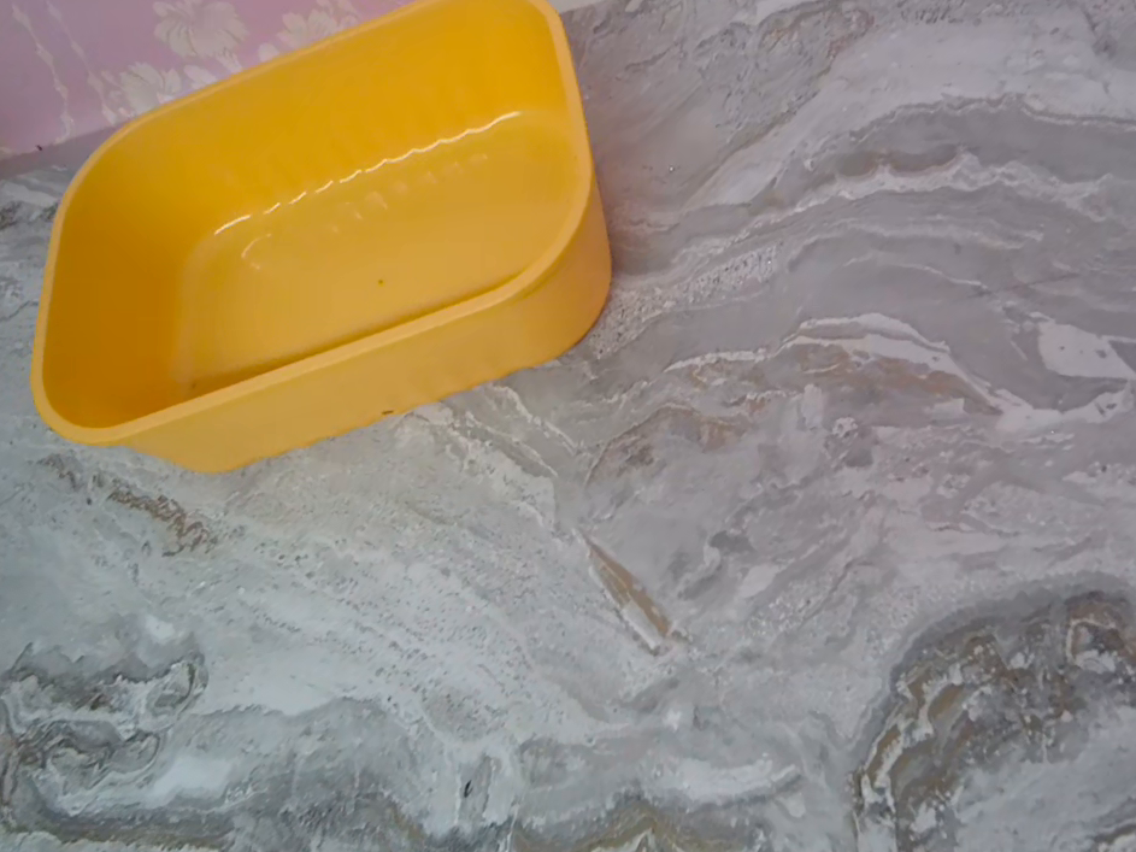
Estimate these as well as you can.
Looking at the picture, what's the actual width of the yellow plastic tray? (in metres) Number only.
0.169
depth of the yellow plastic tray
(in metres) Number only.
0.407
